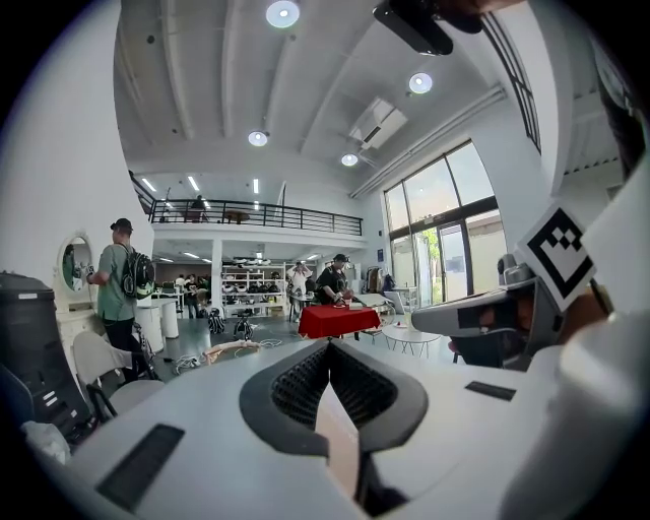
the red cloth located at (x=341, y=319) camera distance:
5.0 feet
point (x=311, y=236) camera distance:
16.6 feet
point (x=252, y=235) camera distance:
14.2 feet
point (x=219, y=289) camera distance:
12.3 feet
point (x=201, y=206) camera distance:
13.3 feet
